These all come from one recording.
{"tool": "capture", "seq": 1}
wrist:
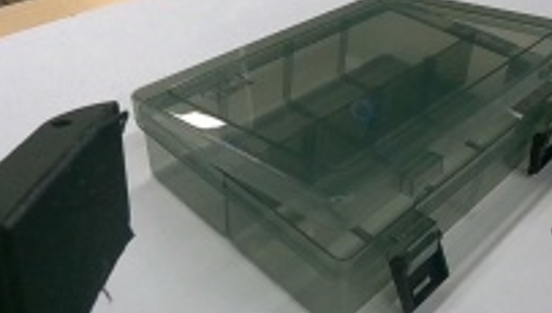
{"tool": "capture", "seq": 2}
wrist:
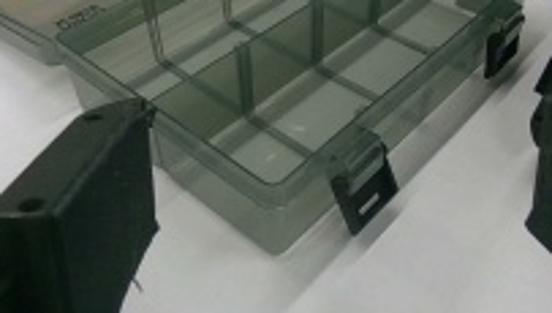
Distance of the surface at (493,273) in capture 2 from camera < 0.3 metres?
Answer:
yes
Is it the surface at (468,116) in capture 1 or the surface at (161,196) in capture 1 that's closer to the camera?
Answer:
the surface at (468,116) in capture 1
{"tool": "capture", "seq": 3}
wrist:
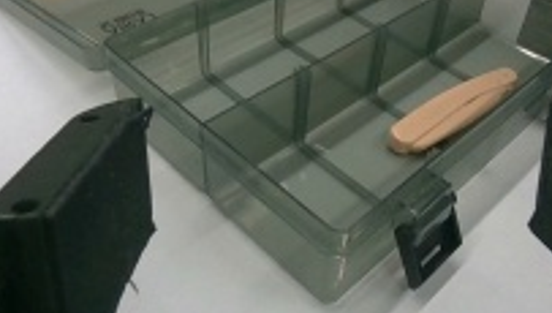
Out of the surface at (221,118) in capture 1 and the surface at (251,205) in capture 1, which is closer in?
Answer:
It looks like the surface at (251,205) in capture 1 is nearer.
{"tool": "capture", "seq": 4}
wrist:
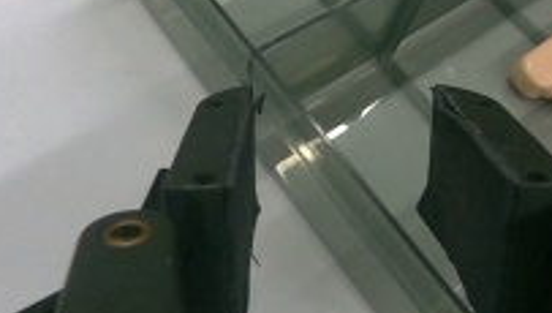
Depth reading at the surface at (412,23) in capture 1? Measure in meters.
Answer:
About 0.372 metres from the camera.
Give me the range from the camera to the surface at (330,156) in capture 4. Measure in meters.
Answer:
Depth: 0.112 metres.
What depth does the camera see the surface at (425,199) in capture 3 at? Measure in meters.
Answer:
It's about 0.192 metres away.
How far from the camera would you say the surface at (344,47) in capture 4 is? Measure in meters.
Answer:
Approximately 0.147 metres.
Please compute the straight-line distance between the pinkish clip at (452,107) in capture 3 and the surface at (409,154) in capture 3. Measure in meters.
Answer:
Somewhere around 0.031 metres.
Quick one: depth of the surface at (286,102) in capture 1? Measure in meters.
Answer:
Roughly 0.352 metres.
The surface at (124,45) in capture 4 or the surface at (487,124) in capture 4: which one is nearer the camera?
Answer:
The closer one is the surface at (487,124) in capture 4.
